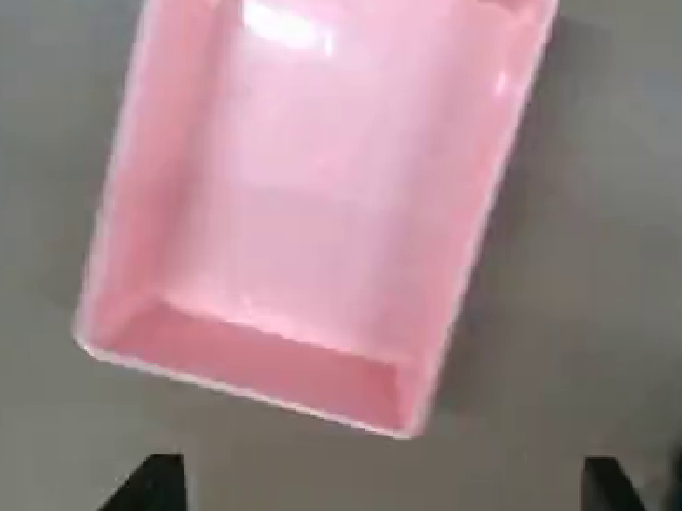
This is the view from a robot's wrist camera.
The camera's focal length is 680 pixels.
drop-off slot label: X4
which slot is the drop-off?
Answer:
Slot X4
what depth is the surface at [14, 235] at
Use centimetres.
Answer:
57.2
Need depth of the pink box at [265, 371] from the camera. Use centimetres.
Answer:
50.5
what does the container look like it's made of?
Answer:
It looks like glossy plastic.
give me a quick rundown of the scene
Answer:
A shiny pink tray sits at a tilt on a plain grey surface, with its top end cut off by the frame. It looks empty in the part that's visible. Two dark gripper tips poke in at the bottom edge, and the image is a bit blurry.
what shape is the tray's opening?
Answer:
It's roughly rectangular with slightly rounded corners.
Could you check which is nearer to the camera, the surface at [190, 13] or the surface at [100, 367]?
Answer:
surface at [190, 13]
